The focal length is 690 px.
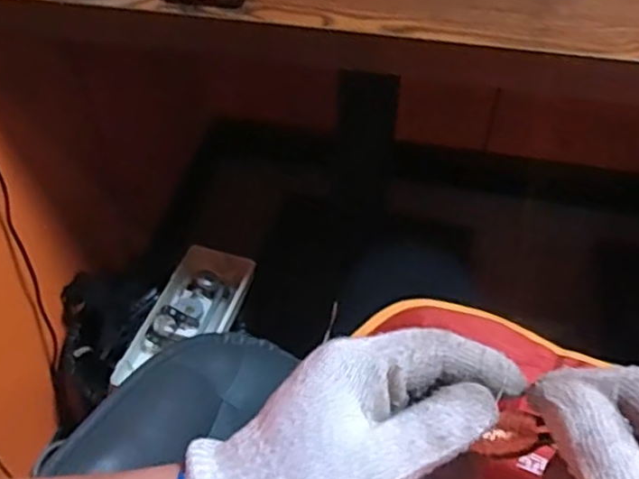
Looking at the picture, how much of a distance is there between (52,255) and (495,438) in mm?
726

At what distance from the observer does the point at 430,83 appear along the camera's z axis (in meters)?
1.274

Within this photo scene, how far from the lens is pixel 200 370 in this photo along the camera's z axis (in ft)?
1.876

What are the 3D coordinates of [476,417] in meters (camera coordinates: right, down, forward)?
(0.068, 0.078, 0.301)

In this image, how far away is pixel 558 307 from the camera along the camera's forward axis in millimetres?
1397

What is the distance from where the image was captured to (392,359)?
31.0 cm

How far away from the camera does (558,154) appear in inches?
52.12

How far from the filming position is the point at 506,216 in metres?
1.378

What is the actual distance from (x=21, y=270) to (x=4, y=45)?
0.874ft

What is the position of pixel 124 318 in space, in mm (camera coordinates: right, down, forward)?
(-271, 112, 950)

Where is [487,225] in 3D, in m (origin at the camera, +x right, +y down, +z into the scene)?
(0.335, -0.024, 1.385)

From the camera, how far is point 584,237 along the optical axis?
136.0cm

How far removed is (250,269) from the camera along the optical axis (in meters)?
1.008

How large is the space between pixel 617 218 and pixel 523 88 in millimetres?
310

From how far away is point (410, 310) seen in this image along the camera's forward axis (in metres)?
0.676
